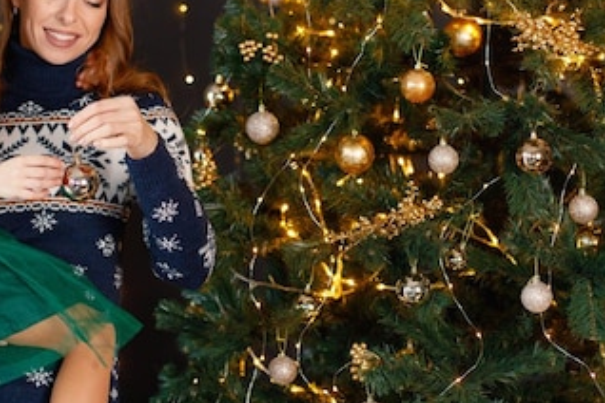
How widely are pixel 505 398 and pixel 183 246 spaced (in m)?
0.76

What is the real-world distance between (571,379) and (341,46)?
29.9 inches

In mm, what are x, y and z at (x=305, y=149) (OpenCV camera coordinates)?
(5, -95, 2467)

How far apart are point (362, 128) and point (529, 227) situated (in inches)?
14.9

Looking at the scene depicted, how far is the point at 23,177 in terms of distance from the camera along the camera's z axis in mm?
1887

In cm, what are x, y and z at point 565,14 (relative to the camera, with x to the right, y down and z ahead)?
(46, -33, 239)

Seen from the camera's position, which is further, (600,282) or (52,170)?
(600,282)

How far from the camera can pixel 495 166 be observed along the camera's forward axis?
2.50 metres

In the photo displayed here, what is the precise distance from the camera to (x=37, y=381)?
2.09 metres

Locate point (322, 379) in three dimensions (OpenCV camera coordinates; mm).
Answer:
(39, 350, 2696)

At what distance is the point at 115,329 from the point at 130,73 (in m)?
0.45

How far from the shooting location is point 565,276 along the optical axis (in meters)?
2.38

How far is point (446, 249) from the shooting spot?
2.41 m

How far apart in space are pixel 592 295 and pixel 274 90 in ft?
2.17

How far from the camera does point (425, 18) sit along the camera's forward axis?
232 centimetres

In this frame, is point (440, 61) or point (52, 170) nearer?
point (52, 170)

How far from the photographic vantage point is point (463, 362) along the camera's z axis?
8.08ft

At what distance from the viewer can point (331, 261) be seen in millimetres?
2542

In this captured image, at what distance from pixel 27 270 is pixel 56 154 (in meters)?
0.27

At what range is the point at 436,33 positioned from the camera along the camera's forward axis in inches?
93.3
